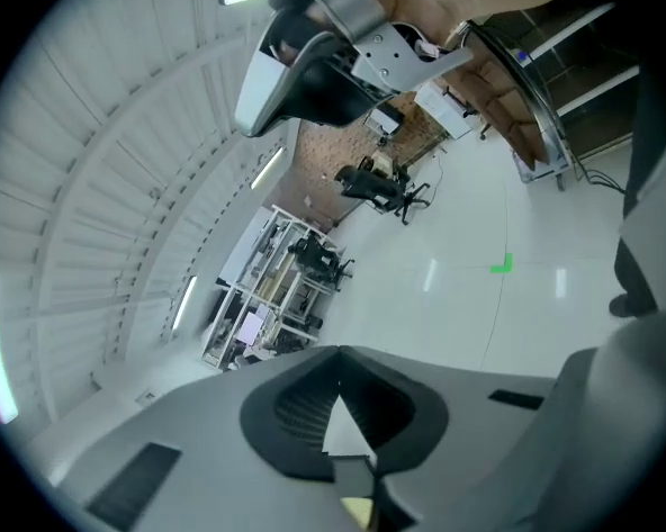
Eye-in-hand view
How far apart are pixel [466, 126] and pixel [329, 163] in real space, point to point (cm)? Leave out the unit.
471.7
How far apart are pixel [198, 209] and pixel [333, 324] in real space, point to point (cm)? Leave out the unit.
416.1
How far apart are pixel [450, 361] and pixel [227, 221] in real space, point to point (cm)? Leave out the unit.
634.8
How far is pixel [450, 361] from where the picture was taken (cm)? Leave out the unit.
114.6
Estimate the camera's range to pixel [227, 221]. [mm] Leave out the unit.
5049
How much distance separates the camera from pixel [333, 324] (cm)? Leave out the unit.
366.2
